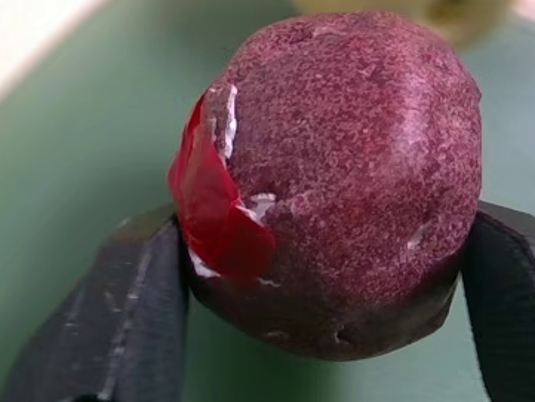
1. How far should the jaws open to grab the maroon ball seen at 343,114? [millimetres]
about 38 millimetres
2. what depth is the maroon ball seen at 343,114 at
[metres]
about 0.086 metres
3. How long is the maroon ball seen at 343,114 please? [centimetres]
about 5.8 centimetres
